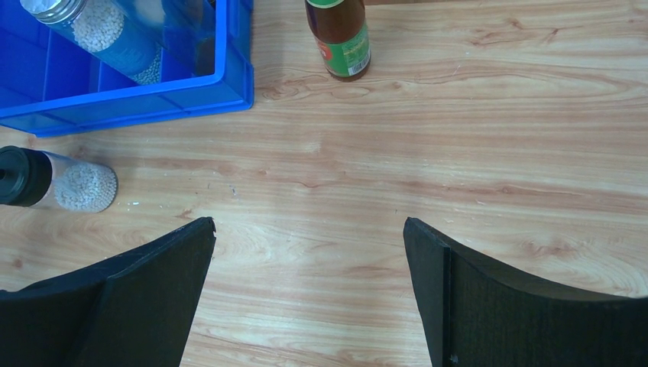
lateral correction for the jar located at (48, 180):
Left
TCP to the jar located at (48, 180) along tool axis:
0.142 metres
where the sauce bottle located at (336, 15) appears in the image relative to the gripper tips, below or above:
Above
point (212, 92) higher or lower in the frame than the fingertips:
Higher
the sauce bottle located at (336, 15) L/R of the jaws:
Right
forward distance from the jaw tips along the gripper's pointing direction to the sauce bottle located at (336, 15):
0.200 metres
